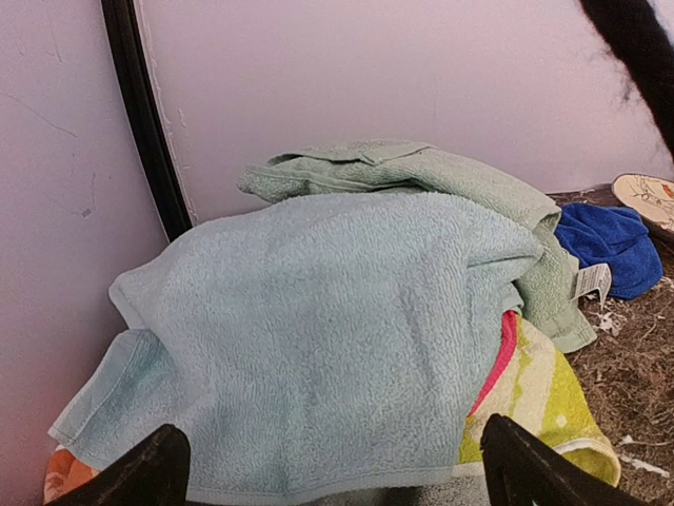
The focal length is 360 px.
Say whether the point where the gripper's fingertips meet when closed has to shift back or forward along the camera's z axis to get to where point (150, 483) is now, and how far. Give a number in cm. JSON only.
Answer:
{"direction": "back", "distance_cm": 2.5}

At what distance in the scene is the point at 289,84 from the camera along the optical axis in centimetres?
39.8

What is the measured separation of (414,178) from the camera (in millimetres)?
230

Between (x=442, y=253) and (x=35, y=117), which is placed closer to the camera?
(x=442, y=253)

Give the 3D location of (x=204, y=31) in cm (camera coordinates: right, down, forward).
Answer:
(-14.7, -26.5, 35.7)

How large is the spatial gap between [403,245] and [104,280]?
306 millimetres

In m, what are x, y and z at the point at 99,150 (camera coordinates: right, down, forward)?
(-0.248, -0.113, 0.328)

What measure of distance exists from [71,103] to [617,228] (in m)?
0.553

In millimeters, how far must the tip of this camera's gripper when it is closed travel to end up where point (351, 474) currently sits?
35

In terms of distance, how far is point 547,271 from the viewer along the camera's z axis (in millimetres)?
209

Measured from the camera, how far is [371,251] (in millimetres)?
178

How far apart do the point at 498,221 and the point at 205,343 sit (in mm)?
171

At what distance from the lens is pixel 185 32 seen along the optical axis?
0.355 meters

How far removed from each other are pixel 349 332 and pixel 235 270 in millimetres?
73

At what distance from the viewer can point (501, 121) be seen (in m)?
0.419

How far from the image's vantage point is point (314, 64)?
38.6cm

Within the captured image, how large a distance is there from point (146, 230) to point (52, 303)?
0.641 feet

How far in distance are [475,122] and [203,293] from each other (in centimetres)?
40.0

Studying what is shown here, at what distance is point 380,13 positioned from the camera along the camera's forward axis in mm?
352

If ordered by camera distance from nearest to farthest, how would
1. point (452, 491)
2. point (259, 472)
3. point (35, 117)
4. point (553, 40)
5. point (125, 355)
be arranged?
point (259, 472), point (452, 491), point (125, 355), point (35, 117), point (553, 40)

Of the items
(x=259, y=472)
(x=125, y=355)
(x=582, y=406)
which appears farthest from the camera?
(x=125, y=355)

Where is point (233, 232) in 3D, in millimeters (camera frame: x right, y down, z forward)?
(-60, -14, 222)

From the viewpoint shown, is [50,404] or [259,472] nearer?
[259,472]

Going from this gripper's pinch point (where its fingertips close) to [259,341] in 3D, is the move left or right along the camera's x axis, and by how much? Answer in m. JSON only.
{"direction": "left", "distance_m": 0.033}

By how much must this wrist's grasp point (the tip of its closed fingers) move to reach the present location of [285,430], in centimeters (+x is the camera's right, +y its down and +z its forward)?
(-1.9, 1.4, 3.6)

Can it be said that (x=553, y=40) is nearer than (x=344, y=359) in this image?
No

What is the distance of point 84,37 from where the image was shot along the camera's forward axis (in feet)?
0.931
